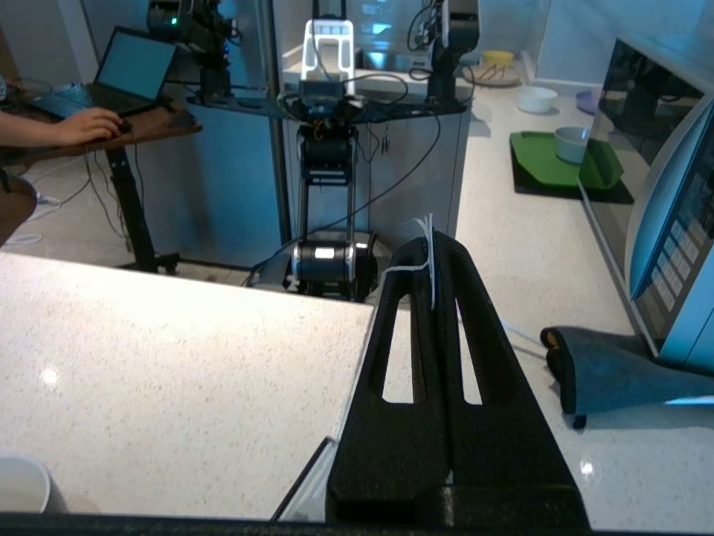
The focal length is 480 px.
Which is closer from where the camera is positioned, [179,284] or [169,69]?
[179,284]

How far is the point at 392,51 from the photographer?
1.857 meters

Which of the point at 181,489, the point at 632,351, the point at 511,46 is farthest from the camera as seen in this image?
the point at 511,46

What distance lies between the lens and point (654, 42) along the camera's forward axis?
0.667 meters

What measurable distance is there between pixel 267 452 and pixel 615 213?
0.572 meters

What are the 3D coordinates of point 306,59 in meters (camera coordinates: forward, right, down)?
(1.345, -0.140, -0.580)

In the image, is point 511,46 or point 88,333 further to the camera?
point 511,46

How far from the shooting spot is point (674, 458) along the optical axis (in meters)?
0.416

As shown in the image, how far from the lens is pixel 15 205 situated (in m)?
1.413

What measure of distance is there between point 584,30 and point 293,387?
138.4 cm

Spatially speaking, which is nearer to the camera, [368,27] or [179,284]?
[179,284]

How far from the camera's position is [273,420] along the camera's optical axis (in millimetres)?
470

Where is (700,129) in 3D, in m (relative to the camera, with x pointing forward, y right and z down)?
(0.461, 0.350, -0.141)

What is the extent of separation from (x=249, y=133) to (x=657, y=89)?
1.360 metres

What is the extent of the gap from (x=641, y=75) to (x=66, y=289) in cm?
83.3

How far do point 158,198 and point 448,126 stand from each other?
1.169 m

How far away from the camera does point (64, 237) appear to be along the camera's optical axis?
2.281 m

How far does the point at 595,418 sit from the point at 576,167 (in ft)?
2.111

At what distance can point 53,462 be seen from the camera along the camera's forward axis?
44.1cm

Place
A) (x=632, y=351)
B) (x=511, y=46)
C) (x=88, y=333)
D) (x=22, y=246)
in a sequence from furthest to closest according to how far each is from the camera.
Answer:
(x=22, y=246)
(x=511, y=46)
(x=88, y=333)
(x=632, y=351)

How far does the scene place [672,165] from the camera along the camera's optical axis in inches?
19.34

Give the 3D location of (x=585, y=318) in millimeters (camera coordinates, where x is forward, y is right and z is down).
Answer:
(579, 285, 62)

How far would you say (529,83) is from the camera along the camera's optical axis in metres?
1.443
